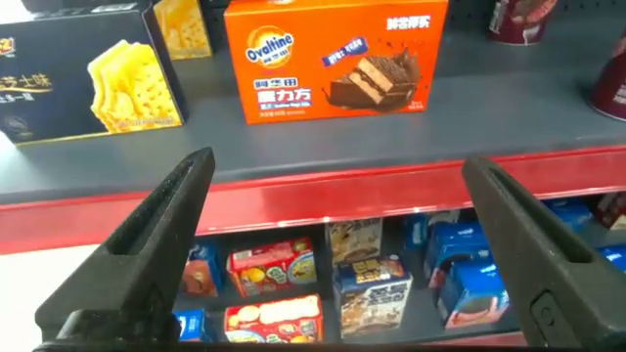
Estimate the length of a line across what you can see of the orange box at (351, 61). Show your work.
Real span ≈ 16.5 cm
Edges: (233, 61), (435, 61)
Span in the image = 435 - 233 = 202 px
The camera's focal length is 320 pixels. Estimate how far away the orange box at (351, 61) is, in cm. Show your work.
Depth = focal length × real span / span in the image = 320 × 16.5 / 202 = 26.1 cm
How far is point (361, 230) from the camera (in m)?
0.581
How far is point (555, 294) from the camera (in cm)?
7.5
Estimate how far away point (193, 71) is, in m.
0.390
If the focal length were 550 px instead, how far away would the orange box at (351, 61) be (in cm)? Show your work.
Depth = focal length × real span / span in the image = 550 × 16.5 / 202 = 44.9 cm
